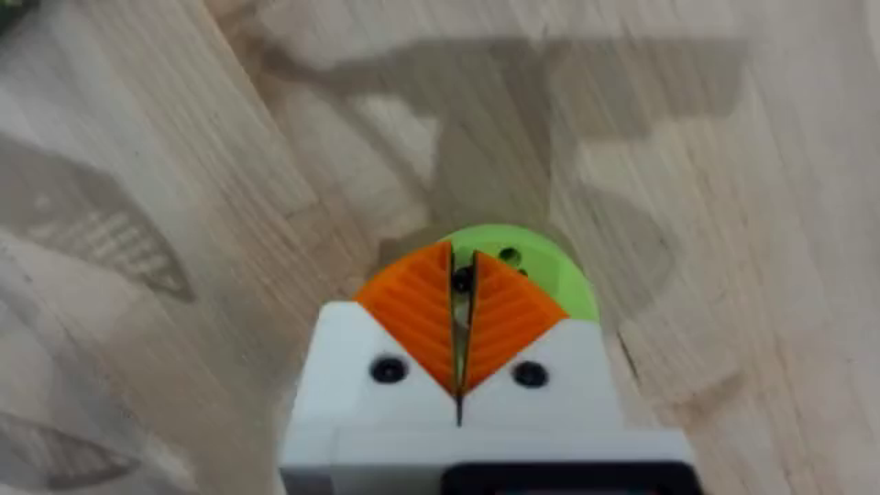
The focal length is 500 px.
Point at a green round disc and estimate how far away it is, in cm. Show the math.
Location: (552, 268)
Edges: (454, 232), (593, 291)
Size in pixels = sqrt((593 - 454)^2 + (291 - 232)^2) = 151 px
Physical size ≈ 6.1 cm
Distance from the camera = focal length * physical size / size in pixels = 500 * 6.1 / 151 = 20.2 cm
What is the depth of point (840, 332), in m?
0.239
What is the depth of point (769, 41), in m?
0.207
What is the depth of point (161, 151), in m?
0.214
